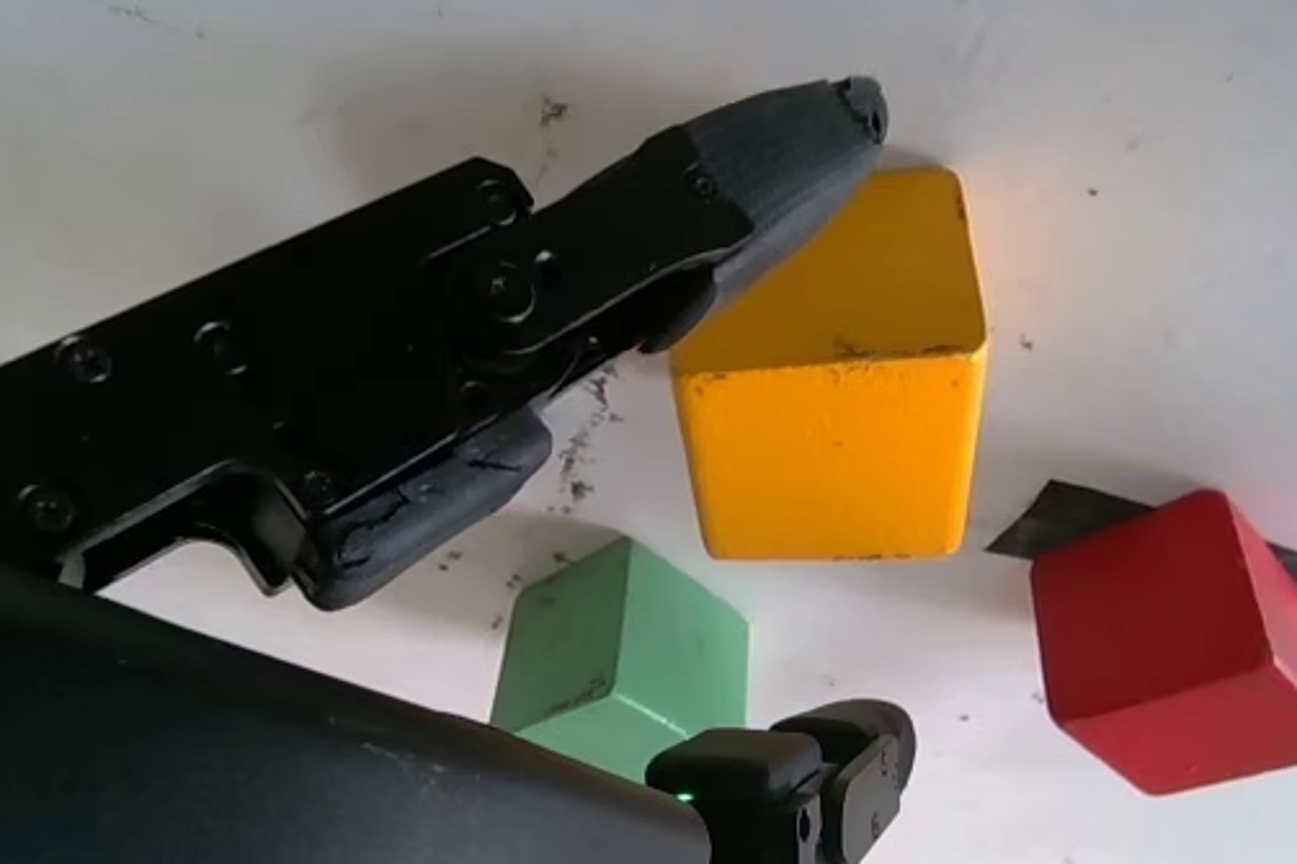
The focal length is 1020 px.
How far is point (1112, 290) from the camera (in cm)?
19.0
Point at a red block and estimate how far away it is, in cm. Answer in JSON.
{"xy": [1182, 643], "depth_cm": 21.2}
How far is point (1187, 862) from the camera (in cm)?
39.2
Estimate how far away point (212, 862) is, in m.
0.058
